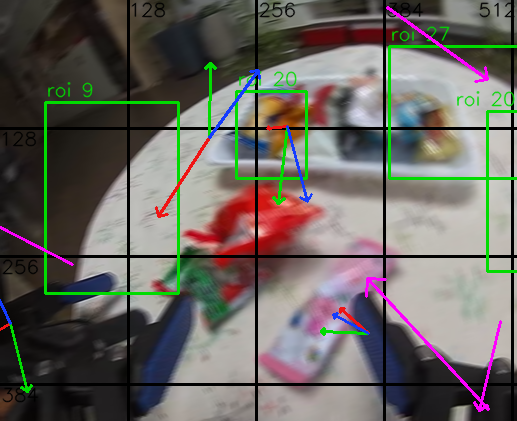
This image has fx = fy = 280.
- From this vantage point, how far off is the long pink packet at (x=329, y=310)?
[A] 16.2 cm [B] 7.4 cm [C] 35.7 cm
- A
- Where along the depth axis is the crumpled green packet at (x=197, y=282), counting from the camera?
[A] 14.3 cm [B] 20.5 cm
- B
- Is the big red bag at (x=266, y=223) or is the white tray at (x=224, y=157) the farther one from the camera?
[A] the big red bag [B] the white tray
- B
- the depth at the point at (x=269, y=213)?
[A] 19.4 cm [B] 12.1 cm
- A
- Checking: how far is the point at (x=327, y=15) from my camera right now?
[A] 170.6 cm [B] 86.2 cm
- A
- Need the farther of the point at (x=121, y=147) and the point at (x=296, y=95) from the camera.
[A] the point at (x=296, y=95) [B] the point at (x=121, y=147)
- B
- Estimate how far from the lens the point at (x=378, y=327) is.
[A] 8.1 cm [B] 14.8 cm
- A
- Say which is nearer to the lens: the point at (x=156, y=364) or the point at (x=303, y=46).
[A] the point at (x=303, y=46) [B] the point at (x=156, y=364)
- B
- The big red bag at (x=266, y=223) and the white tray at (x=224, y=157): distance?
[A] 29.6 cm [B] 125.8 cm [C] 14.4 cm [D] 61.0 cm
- C
